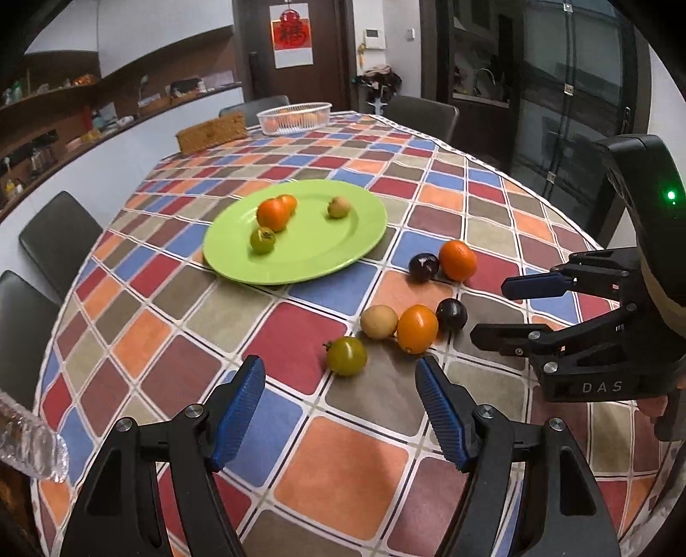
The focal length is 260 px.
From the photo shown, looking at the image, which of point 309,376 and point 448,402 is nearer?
point 448,402

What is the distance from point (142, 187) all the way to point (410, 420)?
0.873m

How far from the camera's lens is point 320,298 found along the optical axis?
0.237m

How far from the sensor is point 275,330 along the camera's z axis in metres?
0.216

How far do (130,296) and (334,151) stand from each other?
0.503 meters

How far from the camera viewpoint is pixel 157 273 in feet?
0.931

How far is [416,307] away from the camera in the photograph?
0.617 ft

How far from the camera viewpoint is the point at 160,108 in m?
1.206

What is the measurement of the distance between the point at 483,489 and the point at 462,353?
156 mm

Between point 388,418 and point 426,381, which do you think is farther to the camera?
point 388,418

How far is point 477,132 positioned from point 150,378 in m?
2.599

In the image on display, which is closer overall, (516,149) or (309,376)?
(309,376)

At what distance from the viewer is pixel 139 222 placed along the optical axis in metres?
0.406

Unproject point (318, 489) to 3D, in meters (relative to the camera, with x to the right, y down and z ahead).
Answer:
(-0.013, 0.122, 0.129)

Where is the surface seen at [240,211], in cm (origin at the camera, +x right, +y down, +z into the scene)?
(-13.7, -11.1, 33.4)

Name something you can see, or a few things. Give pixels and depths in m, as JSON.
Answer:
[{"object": "white slatted plastic basket", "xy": [296, 118], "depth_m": 0.701}, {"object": "woven brown box", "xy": [211, 134], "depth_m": 0.718}, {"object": "round orange", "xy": [458, 260], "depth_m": 0.220}, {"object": "oval orange citrus fruit", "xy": [417, 329], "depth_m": 0.177}, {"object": "checkered multicoloured tablecloth", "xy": [343, 463], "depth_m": 0.141}, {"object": "round lime-green plate", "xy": [326, 262], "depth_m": 0.247}]

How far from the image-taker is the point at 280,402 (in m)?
0.172

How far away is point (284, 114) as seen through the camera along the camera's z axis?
0.653 meters
